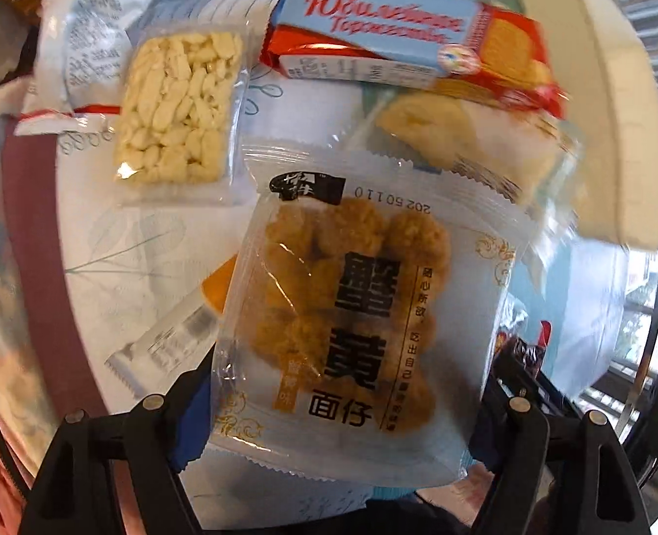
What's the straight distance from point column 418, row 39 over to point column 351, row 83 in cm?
6.7cm
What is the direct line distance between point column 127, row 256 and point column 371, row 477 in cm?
17.4cm
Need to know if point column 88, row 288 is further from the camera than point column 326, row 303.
yep
